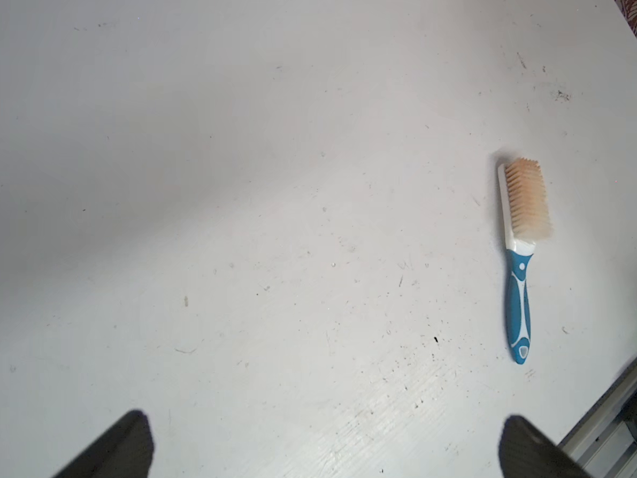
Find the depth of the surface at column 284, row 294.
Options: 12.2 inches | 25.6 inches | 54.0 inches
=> 12.2 inches
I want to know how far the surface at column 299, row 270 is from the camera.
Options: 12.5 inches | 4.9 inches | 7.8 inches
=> 12.5 inches
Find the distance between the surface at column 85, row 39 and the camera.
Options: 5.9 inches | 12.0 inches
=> 12.0 inches
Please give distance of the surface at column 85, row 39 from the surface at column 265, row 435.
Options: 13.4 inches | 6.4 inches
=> 13.4 inches
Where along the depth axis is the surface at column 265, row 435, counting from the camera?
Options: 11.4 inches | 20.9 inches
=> 11.4 inches
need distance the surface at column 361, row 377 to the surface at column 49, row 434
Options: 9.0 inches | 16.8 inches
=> 9.0 inches
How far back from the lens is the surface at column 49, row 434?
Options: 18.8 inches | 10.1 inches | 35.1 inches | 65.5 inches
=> 10.1 inches
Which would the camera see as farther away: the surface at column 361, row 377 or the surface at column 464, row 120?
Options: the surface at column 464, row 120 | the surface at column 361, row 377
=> the surface at column 464, row 120
